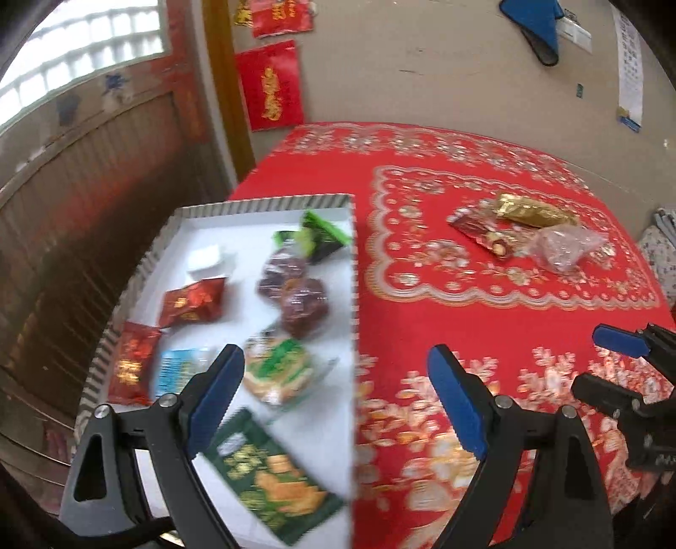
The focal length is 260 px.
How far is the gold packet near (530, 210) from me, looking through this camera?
27.2 cm
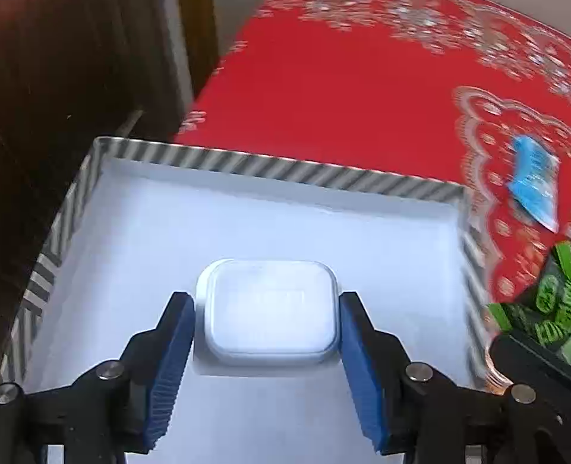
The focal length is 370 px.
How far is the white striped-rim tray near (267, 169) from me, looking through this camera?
19.7 cm
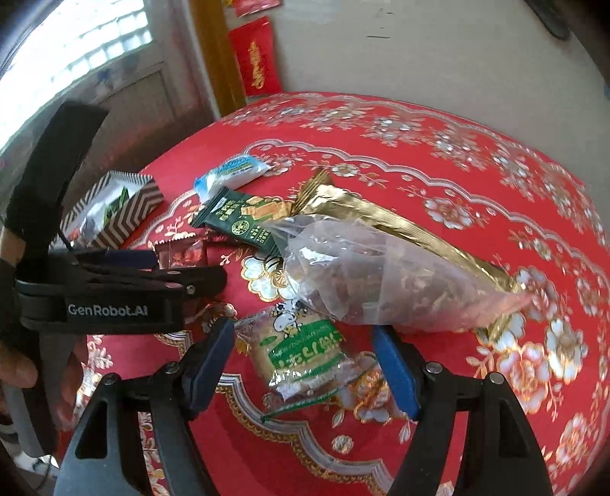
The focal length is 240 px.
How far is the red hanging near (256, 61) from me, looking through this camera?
49.5 cm
